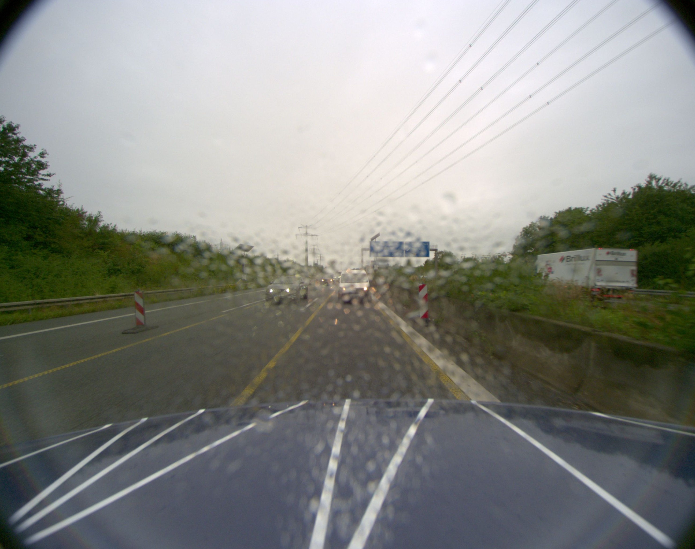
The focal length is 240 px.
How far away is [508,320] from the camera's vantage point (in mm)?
4180

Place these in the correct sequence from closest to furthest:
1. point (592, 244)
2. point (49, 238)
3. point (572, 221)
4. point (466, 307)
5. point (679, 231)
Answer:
point (466, 307), point (49, 238), point (679, 231), point (592, 244), point (572, 221)

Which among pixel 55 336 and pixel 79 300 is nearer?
pixel 55 336

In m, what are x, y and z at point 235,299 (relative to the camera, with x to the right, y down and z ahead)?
(-8.14, 1.62, 17.55)

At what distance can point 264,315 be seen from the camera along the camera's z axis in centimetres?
1043

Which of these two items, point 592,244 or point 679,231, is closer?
point 679,231

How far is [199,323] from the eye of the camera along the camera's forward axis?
8.94 metres

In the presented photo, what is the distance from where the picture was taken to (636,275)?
41.2 feet

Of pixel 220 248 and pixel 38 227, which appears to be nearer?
pixel 38 227

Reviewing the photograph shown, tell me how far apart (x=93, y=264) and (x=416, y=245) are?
60.6 m

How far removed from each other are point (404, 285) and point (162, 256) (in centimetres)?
2865

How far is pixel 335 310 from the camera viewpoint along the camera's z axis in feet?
37.2

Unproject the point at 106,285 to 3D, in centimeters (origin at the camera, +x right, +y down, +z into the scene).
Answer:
(-1568, 51, 1579)

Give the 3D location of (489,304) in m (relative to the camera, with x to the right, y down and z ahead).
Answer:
(2.79, 0.55, 4.83)

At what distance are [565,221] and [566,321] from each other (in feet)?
152

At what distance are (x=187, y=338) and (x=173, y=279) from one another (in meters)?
21.7

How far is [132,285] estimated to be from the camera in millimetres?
16475

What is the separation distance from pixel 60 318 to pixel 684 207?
45346 mm

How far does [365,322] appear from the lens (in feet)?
27.3

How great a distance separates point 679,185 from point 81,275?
4868cm

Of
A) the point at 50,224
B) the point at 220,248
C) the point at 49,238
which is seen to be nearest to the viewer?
the point at 49,238

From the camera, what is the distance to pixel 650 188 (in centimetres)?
2354

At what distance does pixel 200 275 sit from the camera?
2896cm
